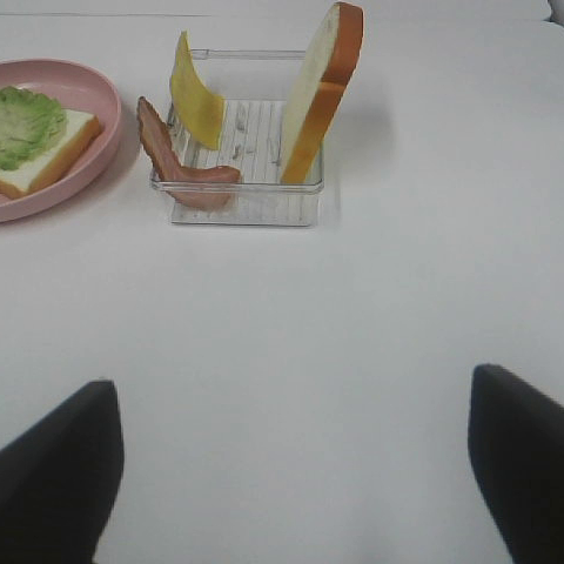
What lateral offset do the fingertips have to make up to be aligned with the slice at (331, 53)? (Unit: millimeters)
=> Right 39 mm.
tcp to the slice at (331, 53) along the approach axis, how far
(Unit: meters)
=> About 0.344 m.
